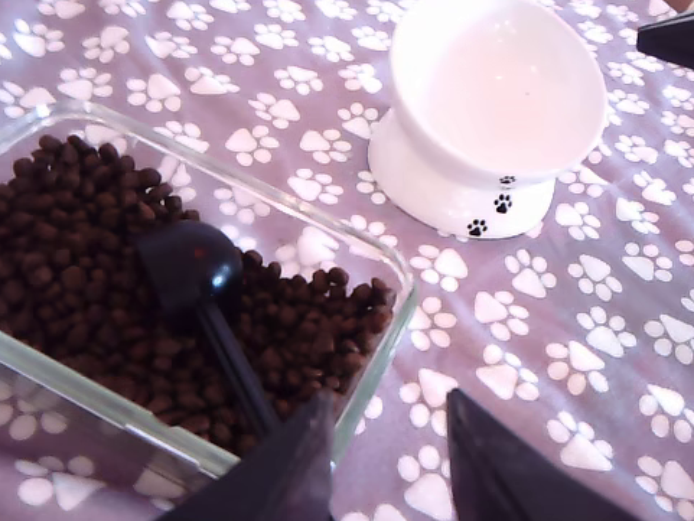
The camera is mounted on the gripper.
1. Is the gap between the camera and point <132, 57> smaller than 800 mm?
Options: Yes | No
Yes
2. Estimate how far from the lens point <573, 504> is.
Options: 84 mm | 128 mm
84 mm
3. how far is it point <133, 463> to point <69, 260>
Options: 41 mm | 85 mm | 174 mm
85 mm
